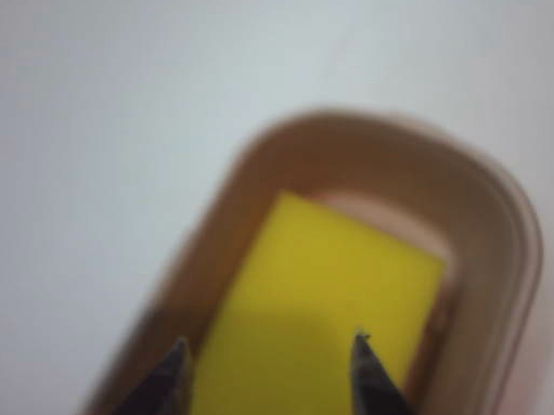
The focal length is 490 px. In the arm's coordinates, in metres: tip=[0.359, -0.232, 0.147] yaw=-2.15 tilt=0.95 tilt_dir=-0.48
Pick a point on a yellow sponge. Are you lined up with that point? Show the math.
Yellow sponge: pixel (322, 277)
Spot straight below the gripper: (319, 374)
Error right in the image ≈ 0.000 m
Error up in the image ≈ 0.032 m
Image right, in the arm's axes = (cos(yaw), sin(yaw)) = (cos(-2.15), sin(-2.15)) = (-0.547, -0.837)
Image up, in the arm's axes = (-sin(yaw), cos(yaw)) = (0.837, -0.547)
Move = error right * image right + error up * image up = 0.000 * (-0.547, -0.837) + 0.032 * (0.837, -0.547) = (0.027, -0.018) m
Goal = tip + move = (0.359, -0.232) + (0.027, -0.018) = (0.386, -0.250) m
Length of the move = sqrt(0.027^2 + (-0.018)^2) = 0.032 m
Lined up (within 0.02 m)? 0.032 >= 0.02, so no
